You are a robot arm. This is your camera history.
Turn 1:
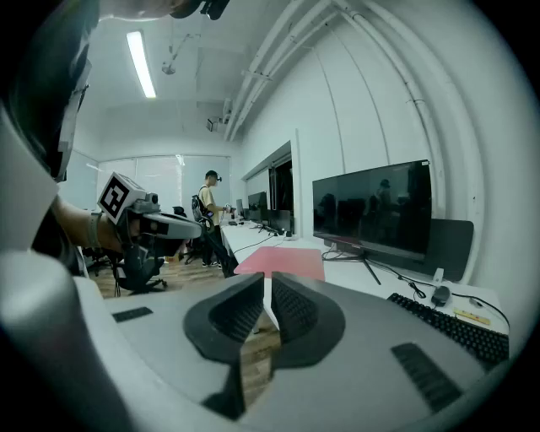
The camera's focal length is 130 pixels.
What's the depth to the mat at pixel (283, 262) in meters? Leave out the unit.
0.695
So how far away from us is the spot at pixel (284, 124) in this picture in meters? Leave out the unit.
1.385
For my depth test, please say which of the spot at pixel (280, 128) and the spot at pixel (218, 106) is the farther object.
spot at pixel (218, 106)
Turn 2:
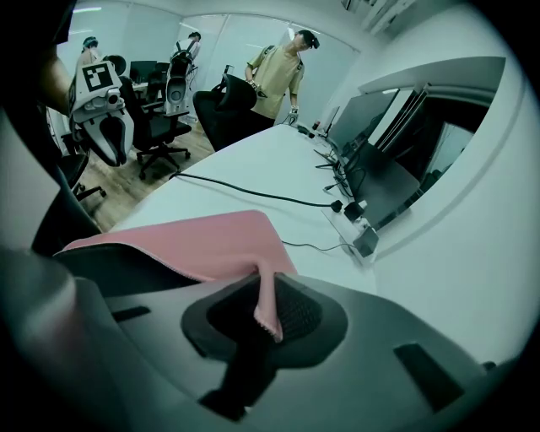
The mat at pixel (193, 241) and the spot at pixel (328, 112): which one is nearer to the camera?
mat at pixel (193, 241)
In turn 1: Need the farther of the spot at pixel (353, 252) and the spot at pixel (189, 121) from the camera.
spot at pixel (189, 121)
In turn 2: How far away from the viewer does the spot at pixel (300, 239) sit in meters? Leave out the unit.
0.279
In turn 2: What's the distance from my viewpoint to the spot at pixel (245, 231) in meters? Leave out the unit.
0.238
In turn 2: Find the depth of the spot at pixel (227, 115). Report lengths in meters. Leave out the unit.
0.487
